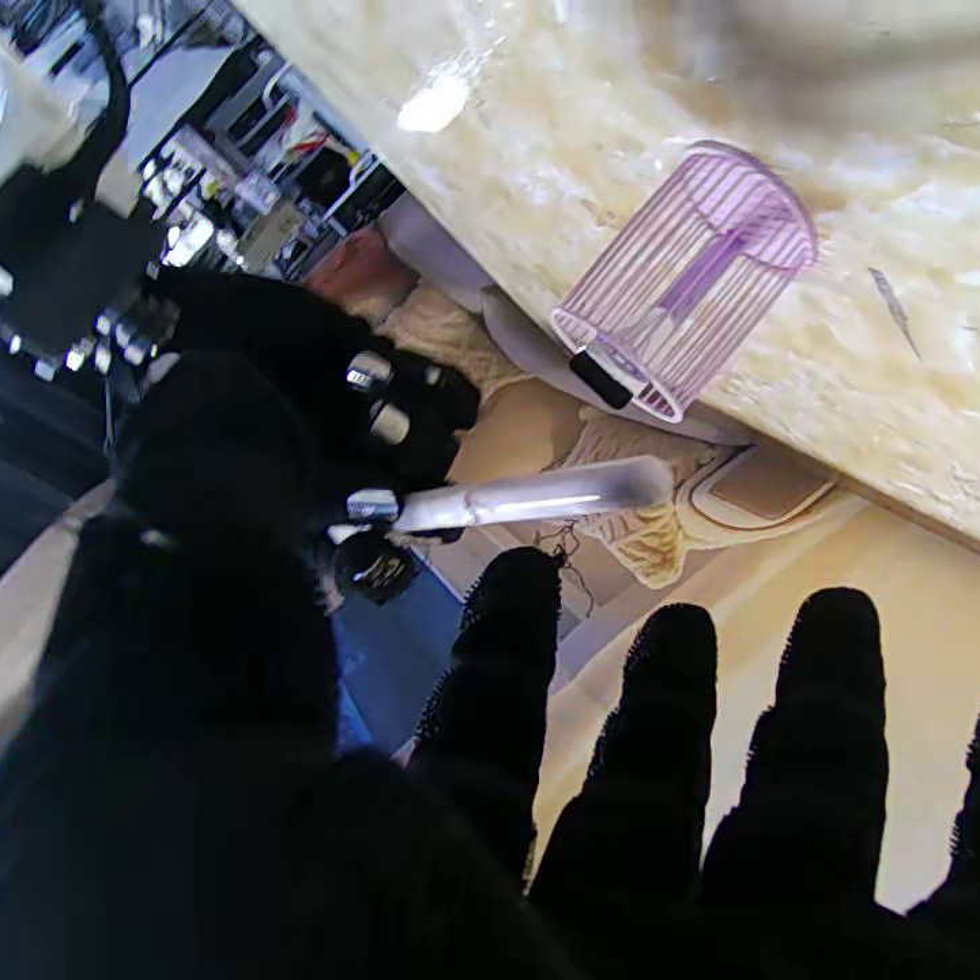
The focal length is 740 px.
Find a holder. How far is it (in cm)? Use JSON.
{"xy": [689, 281], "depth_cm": 34.4}
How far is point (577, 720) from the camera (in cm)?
56.4
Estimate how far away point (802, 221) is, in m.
0.321
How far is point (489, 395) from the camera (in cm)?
90.3
